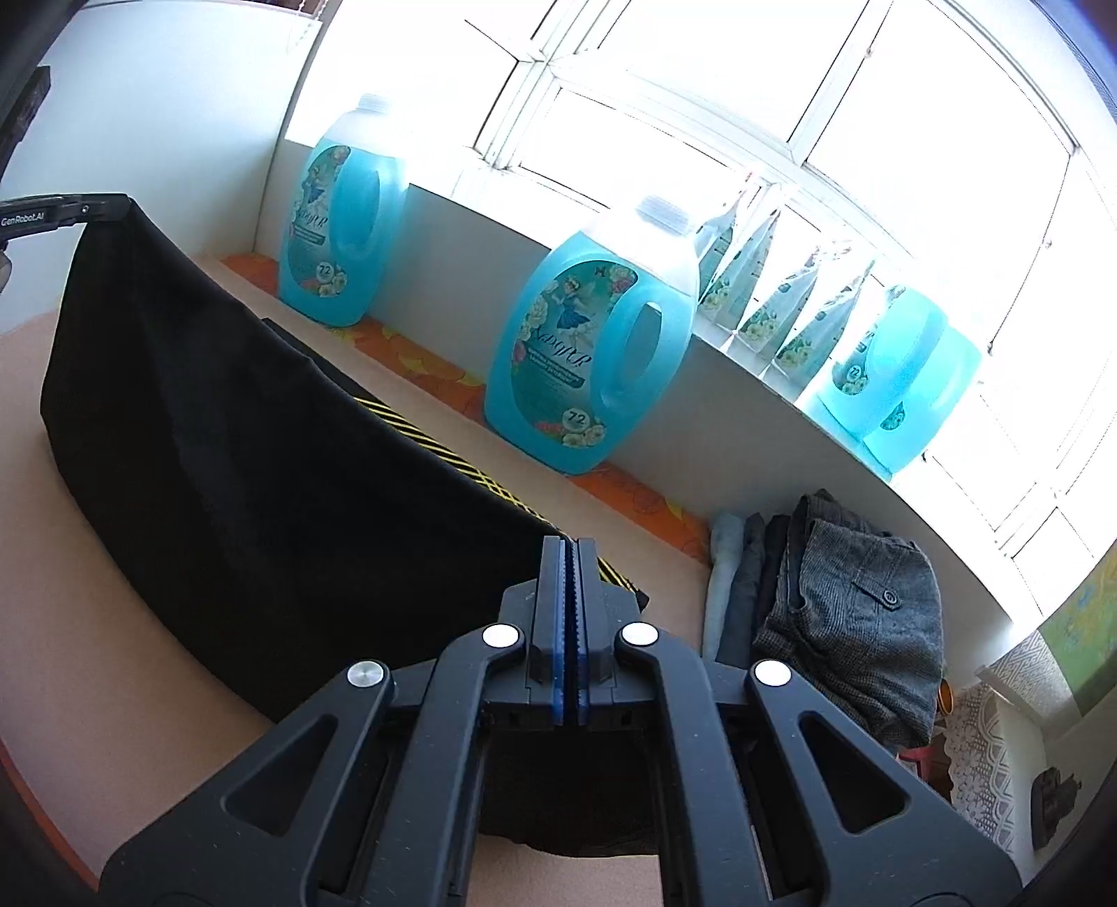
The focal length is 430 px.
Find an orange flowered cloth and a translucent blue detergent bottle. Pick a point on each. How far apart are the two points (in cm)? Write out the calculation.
Orange flowered cloth: at (452, 385), depth ≈ 47.3 cm
Translucent blue detergent bottle: at (595, 338), depth ≈ 36.6 cm
Gap in the image plane ≈ 15.5 cm
Depth gap = 47.3 - 36.6 = 10.7 cm
Total distance = √(gap in the image plane² + depth gap²) = √(15.5² + 10.7²) = 18.8 cm
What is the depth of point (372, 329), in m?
0.49
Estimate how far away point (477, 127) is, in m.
0.91
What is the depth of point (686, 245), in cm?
32.9
